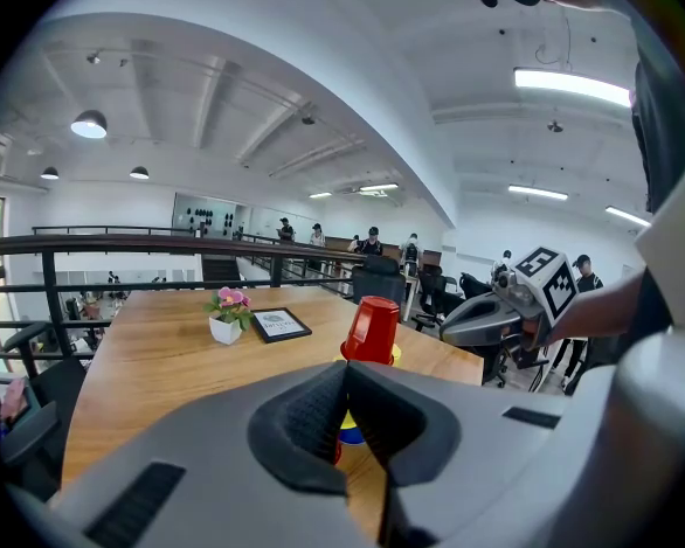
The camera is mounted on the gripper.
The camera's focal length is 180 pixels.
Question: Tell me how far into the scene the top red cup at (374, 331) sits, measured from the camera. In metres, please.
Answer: About 0.185 m

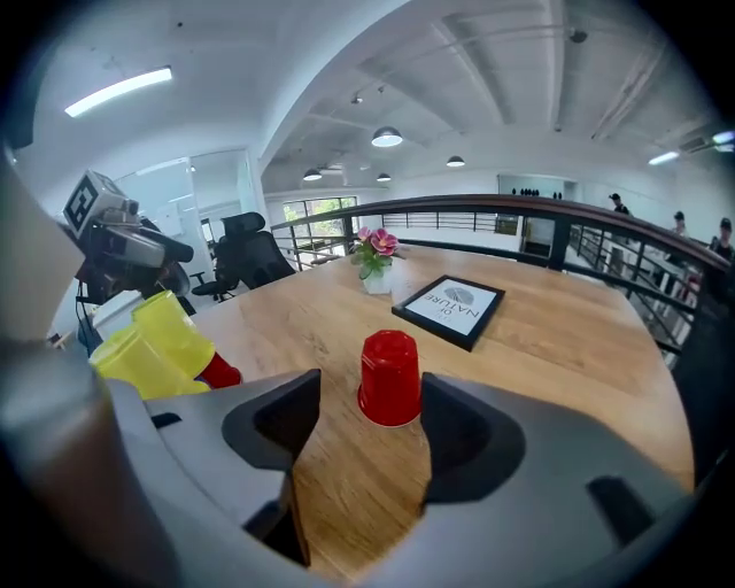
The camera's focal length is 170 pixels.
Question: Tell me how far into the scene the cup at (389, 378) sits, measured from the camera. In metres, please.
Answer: About 0.126 m

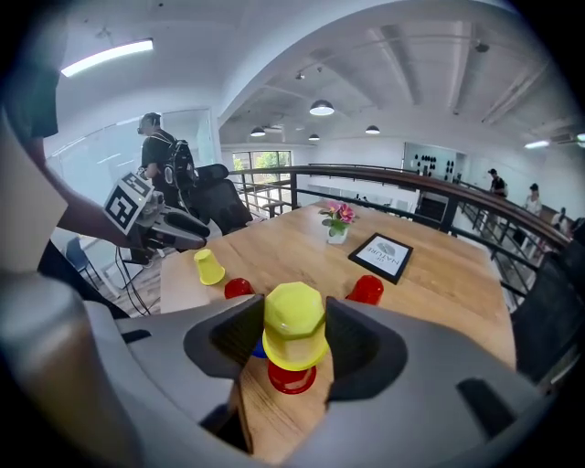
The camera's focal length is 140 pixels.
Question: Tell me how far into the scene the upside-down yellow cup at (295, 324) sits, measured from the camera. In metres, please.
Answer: About 0.086 m

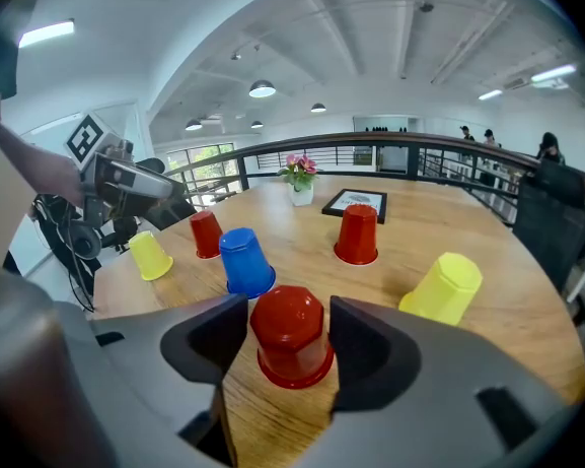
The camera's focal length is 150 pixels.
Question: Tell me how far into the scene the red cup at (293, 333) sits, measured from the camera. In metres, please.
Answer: About 0.081 m

